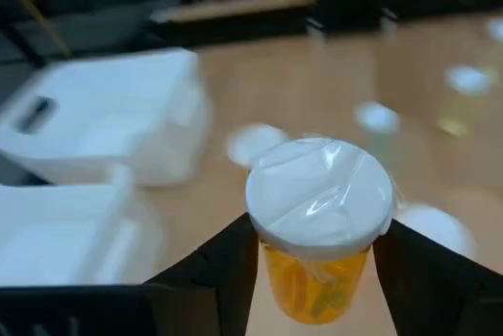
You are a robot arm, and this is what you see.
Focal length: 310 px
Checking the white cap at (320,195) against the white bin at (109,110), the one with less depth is the white cap.
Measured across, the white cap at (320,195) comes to 4.3cm.
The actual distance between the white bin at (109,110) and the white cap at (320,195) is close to 42.1cm.
